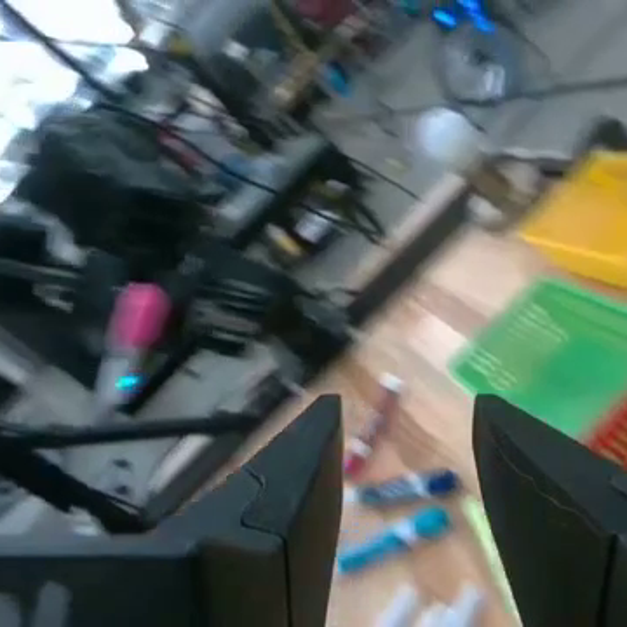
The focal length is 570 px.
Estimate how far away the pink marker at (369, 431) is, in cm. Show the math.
Physical span ≈ 11.4 cm
Edge pixels: (348, 475), (396, 377)
Apparent span = √((396 − 348)² + (475 − 377)²) = 109 px
Depth = focal length × physical span / apparent span = 570 × 11.4 / 109 = 59.6 cm
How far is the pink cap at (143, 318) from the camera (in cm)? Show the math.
Physical span ≈ 3.5 cm
Edge pixels: (114, 306), (163, 326)
Apparent span = √((163 − 114)² + (326 − 306)²) = 53 px
Depth = focal length × physical span / apparent span = 570 × 3.5 / 53 = 37.6 cm
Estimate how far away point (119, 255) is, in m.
0.386
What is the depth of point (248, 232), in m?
1.168
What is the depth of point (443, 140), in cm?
64.8
